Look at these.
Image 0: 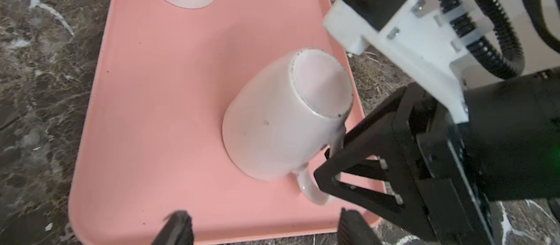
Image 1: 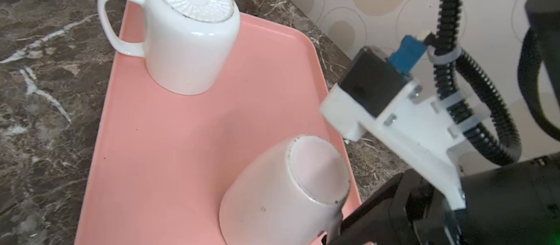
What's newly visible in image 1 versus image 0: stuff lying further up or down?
up
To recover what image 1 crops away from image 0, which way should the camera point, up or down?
down
